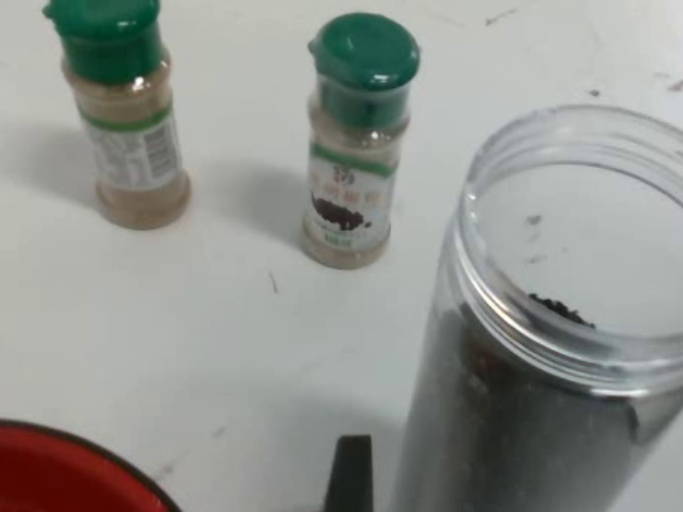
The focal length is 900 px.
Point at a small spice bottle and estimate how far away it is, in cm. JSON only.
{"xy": [367, 56], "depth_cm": 30.9}
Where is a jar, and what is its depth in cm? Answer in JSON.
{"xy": [520, 415], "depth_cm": 19.1}
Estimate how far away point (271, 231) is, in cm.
39.4
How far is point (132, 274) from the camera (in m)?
0.373
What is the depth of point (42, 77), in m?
0.425
